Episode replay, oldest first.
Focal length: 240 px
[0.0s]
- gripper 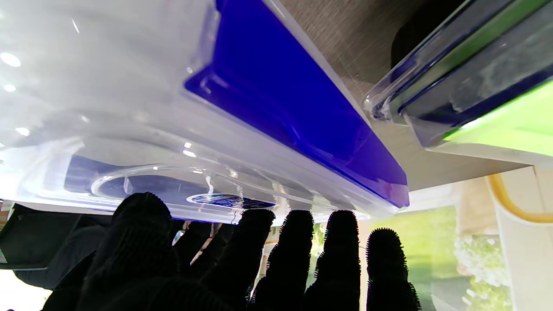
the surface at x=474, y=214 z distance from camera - 12.7 inches
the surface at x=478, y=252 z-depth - 12.0 inches
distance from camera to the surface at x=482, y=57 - 2.7 inches
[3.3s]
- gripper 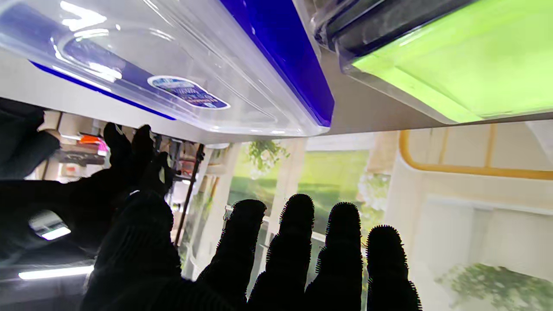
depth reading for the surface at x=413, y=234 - 13.2 inches
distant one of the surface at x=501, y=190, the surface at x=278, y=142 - the surface at x=278, y=142
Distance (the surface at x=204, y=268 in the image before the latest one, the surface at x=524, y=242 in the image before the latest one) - 14.2 inches
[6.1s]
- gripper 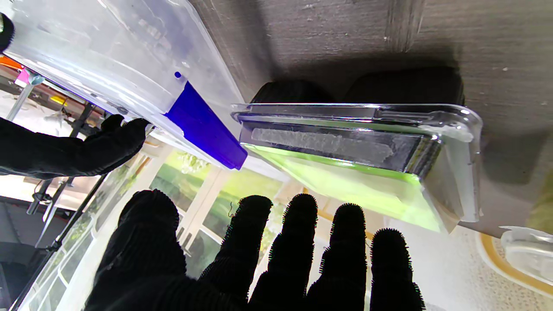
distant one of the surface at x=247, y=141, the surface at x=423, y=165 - the surface at x=247, y=141
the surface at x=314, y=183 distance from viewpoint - 8.0 inches
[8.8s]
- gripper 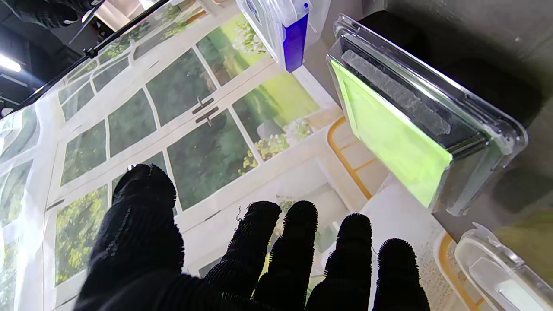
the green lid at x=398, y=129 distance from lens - 6.5 inches
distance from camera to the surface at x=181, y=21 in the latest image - 33.1 inches
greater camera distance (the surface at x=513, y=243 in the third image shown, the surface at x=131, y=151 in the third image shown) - the surface at x=131, y=151 in the third image shown
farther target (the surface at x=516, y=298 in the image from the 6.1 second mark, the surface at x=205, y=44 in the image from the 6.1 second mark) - the surface at x=516, y=298 in the image from the 6.1 second mark
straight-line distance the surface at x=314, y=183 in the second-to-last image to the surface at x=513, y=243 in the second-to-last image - 5.0 inches
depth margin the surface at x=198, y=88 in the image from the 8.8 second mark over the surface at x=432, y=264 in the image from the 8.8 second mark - 11.7 inches
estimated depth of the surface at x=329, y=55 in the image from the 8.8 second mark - 7.7 inches
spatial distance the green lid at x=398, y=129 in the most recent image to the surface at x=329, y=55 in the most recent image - 3.3 inches
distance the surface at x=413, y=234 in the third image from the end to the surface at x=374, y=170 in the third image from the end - 4.7 inches
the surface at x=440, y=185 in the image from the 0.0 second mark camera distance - 14.9 inches
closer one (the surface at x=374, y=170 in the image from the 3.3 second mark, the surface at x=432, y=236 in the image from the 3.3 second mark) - the surface at x=432, y=236 in the image from the 3.3 second mark
